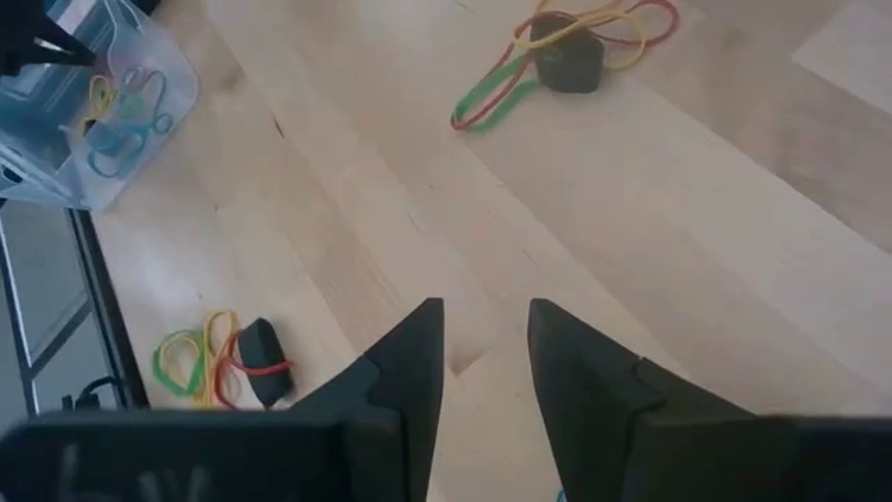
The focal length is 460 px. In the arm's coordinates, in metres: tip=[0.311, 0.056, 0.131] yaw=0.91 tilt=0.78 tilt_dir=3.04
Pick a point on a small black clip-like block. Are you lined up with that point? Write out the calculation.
Small black clip-like block: at (567, 60)
Spot straight below the gripper: (595, 354)
Offset right in the image ≈ 0.005 m (measured parallel to the ground, though from here the point appears left of the landing spot)
Offset up in the image ≈ 0.156 m
Image right, in the arm's axes = (cos(yaw), sin(yaw)) = (cos(0.91), sin(0.91)) = (0.614, 0.790)
Image up, in the arm's axes = (-sin(yaw), cos(yaw)) = (-0.790, 0.614)
Move = offset right × image right + offset up × image up = 0.005 × (0.614, 0.790) + 0.156 × (-0.790, 0.614) = (-0.120, 0.100) m
Goal = tip + move = (0.311, 0.056) + (-0.120, 0.100) = (0.191, 0.156) m
Distance to move = √((-0.120)² + 0.100²) = 0.156 m
Lined up (within 0.02 m)? 0.156 ≥ 0.02, so no
